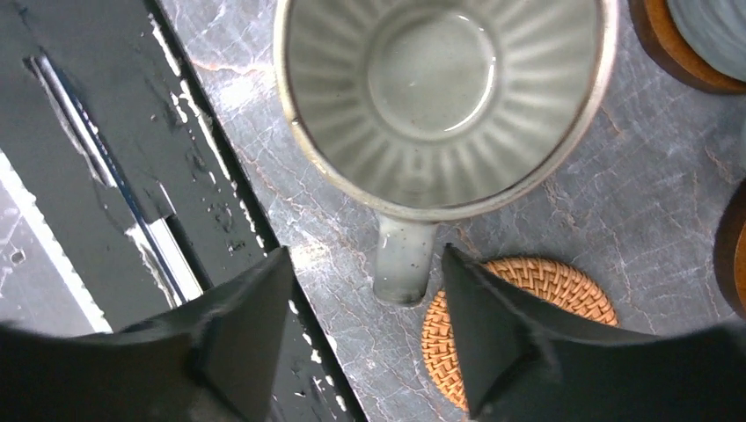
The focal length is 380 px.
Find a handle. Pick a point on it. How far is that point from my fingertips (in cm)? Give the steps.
Where the fingertips would meet: at (367, 255), depth ~ 15.0 cm
Handle: at (405, 236), depth ~ 11.1 cm
Forward = object depth - fingertip depth = 11.1 - 15.0 = -3.9 cm
Right of the fingertips ~ 1.1 cm
Down from the fingertips ~ -1.0 cm
Total distance = sqrt(forward**2 + right**2 + down**2) = sqrt((-3.9)**2 + 1.1**2 + (-1.0)**2) = 4.2 cm
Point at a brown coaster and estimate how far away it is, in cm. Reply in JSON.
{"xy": [667, 47], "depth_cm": 15.2}
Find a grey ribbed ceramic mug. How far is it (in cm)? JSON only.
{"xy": [442, 91], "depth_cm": 15.9}
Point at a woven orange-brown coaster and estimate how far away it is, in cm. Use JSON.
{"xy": [544, 277], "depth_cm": 18.6}
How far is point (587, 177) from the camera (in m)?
0.18
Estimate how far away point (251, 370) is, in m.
0.10
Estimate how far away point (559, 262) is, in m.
0.19
